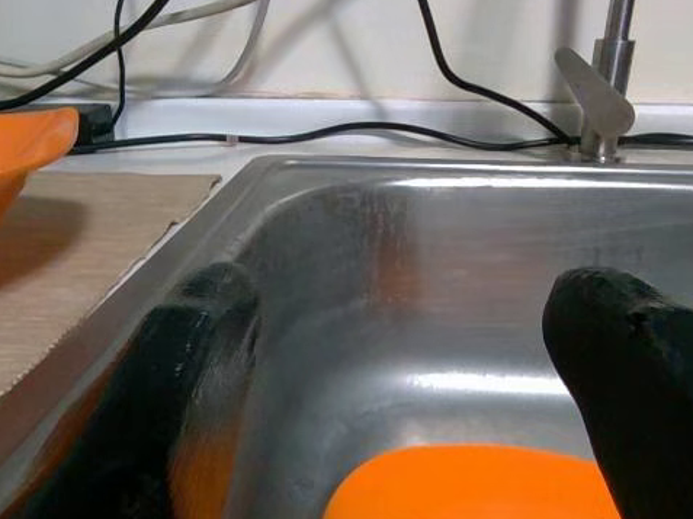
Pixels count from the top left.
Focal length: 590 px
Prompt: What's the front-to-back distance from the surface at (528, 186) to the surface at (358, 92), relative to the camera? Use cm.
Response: 9.0

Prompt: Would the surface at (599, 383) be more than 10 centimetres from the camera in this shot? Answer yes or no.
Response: No.

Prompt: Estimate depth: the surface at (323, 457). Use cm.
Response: 38.1

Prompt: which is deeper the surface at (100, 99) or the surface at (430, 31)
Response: surface at (100, 99)

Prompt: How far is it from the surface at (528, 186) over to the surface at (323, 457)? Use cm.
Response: 23.1

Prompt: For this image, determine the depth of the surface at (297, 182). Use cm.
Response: 39.5

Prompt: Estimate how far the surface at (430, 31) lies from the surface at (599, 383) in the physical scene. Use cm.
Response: 35.3

